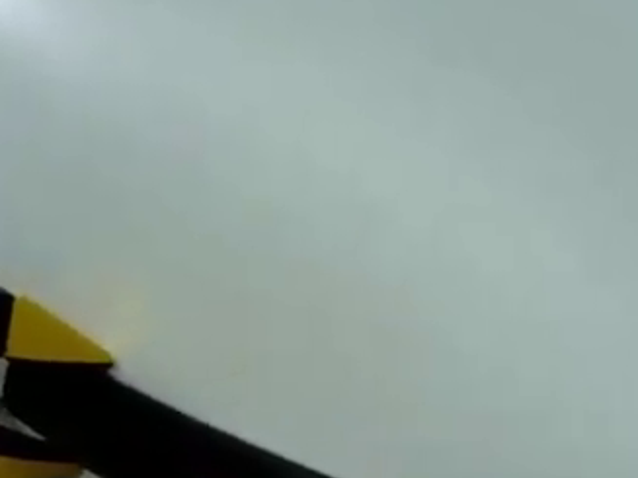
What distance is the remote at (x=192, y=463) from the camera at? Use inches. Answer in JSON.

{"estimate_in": 4.4}

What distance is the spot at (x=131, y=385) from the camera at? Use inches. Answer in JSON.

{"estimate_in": 5.2}

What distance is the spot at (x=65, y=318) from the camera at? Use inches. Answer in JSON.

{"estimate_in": 5.7}

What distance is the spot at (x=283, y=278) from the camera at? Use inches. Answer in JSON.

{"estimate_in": 5.6}

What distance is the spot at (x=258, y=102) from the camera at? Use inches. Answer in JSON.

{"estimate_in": 6.6}

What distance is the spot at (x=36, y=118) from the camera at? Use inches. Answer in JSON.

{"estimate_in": 7.4}

